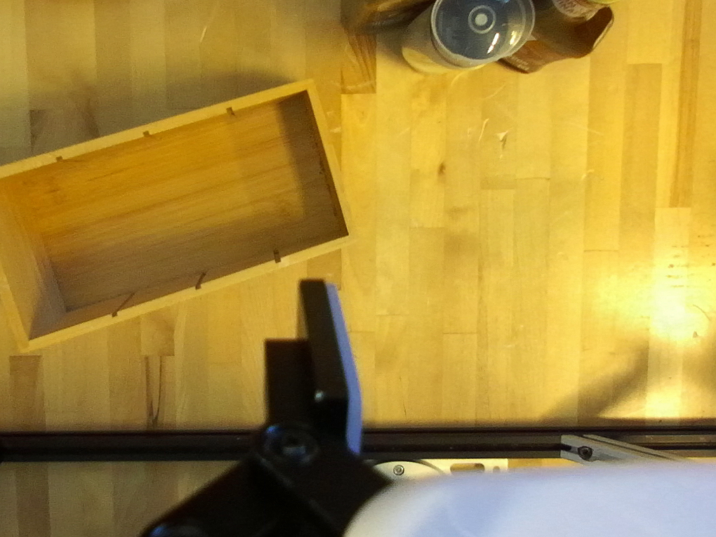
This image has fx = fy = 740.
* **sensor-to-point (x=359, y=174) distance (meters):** 0.609
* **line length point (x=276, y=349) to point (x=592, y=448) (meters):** 0.563
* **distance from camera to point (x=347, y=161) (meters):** 0.606
